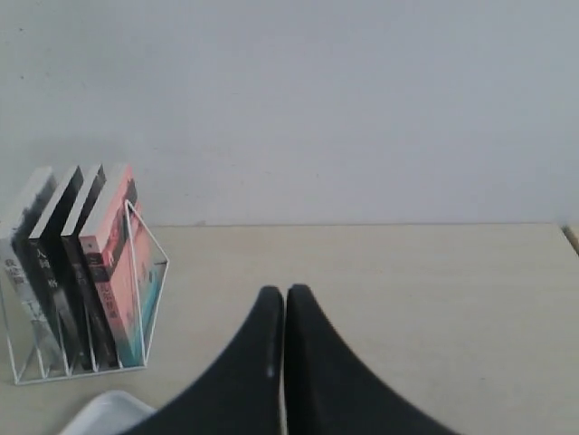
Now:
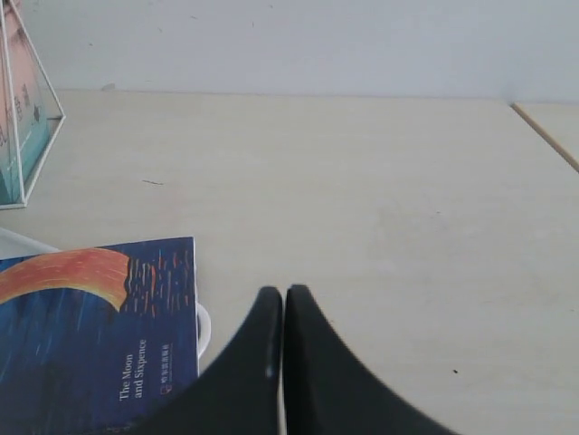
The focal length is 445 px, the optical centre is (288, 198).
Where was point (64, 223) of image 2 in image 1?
[175, 385]
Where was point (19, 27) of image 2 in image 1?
[139, 222]
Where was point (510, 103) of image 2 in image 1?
[562, 227]
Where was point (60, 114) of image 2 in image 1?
[165, 260]
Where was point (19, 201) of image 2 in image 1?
[141, 363]
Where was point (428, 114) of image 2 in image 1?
[480, 246]
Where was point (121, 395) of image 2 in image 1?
out of view
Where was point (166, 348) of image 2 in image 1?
out of view
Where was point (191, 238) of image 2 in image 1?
hidden
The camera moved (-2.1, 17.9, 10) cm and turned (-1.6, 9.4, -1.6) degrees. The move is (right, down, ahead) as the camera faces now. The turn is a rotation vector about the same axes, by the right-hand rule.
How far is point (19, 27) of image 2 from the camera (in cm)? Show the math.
Same point in image 1: (139, 222)
Lens distortion: small
With the camera's turn undone = (139, 222) rotated by (1.6, -9.4, 1.6) degrees = (52, 205)
Disparity in y = 205 − 27 = 178 px
Pixels from centre = 205 − 198 = 7 px
Depth = (focal length × move down − pixels from centre × move ahead) ÷ disparity = (445 × 17.9 − 7 × 10) ÷ 178 = (7965.5 − 70) ÷ 178 = 7895.5 ÷ 178 = 44.4 cm
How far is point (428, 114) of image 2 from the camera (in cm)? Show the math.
Same point in image 1: (480, 246)
Lens distortion: small
With the camera's turn undone = (480, 246) rotated by (1.6, -9.4, 1.6) degrees = (397, 235)
Disparity in y = 235 − 114 = 121 px
Pixels from centre = 235 − 198 = 37 px
Depth = (focal length × move down − pixels from centre × move ahead) ÷ disparity = (445 × 17.9 − 37 × 10) ÷ 121 = (7965.5 − 370) ÷ 121 = 7595.5 ÷ 121 = 62.8 cm
